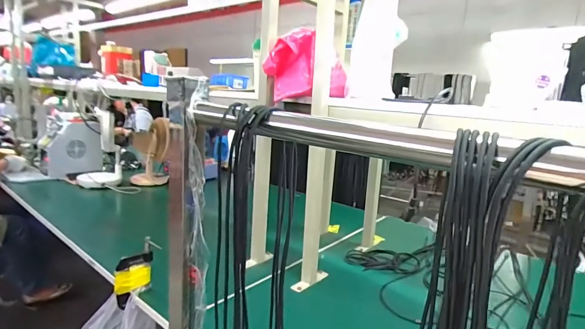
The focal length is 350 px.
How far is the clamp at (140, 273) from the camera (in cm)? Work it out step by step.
Opposite edges: (114, 291), (161, 248)
Physical span ≈ 16.0 cm
Span in pixels = √((161 − 114)² + (291 − 248)²) = 64 px
Depth = focal length × physical span / span in pixels = 350 × 16.0 / 64 = 87.5 cm
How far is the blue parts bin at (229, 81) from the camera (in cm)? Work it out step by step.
Opposite edges: (210, 78), (248, 83)
Physical span ≈ 15.1 cm
Span in pixels = √((248 − 210)² + (83 − 78)²) = 38 px
Depth = focal length × physical span / span in pixels = 350 × 15.1 / 38 = 139.1 cm
